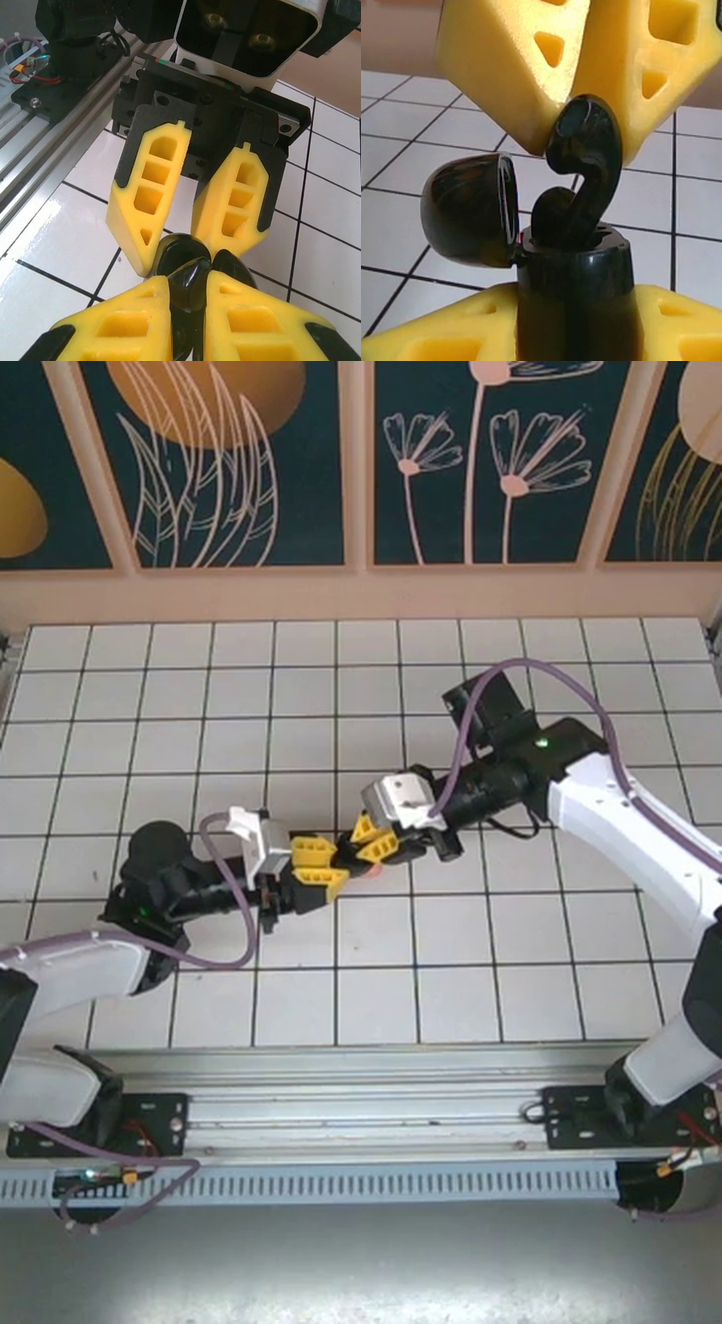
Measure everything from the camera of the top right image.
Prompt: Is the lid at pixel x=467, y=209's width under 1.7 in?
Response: yes

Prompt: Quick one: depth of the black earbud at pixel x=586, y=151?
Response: 3.2 in

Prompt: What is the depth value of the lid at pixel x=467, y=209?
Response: 3.2 in

